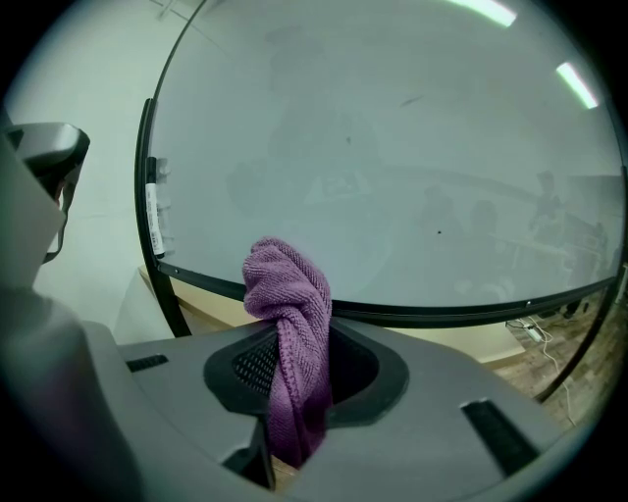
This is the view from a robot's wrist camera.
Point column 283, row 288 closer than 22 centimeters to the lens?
Yes
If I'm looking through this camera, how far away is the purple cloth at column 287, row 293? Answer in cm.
About 8.9 centimeters.
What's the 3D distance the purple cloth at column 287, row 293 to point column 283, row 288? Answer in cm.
Roughly 0.4 centimeters in a straight line.
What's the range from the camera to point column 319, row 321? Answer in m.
Approximately 0.089 meters.
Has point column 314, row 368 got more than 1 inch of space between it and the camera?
Yes
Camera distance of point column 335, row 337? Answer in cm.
I'd estimate 8.9 centimeters.
